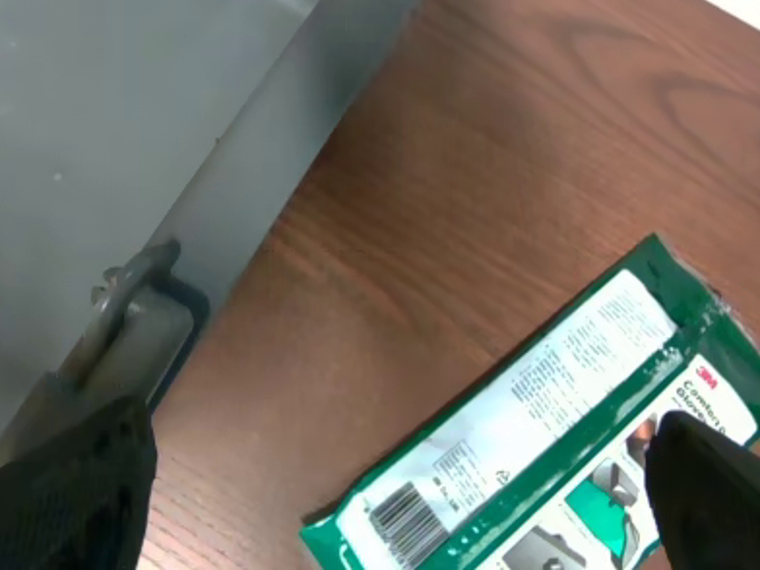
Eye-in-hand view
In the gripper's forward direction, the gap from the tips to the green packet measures 18cm.
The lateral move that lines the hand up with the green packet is 7cm right.
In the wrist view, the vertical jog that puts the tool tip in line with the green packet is 22cm down.
